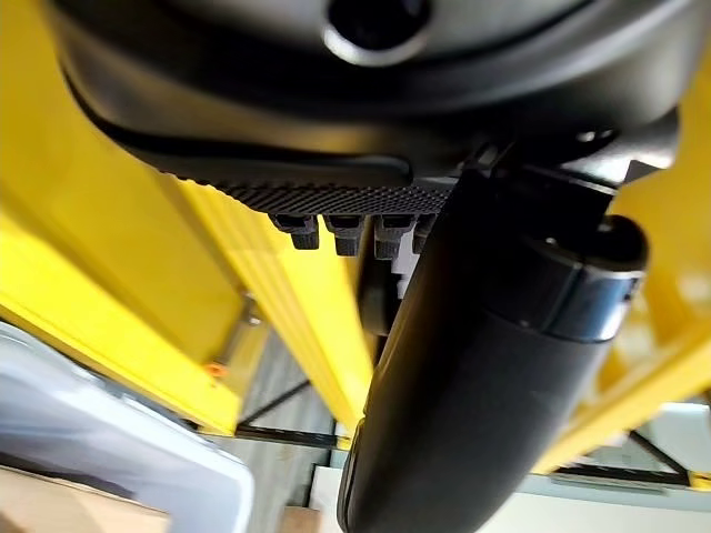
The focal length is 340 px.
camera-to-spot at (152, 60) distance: 2 inches
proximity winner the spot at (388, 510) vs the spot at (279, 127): The spot at (279, 127)
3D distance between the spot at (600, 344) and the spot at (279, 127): 3 inches
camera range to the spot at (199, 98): 2 inches
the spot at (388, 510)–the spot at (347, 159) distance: 3 inches
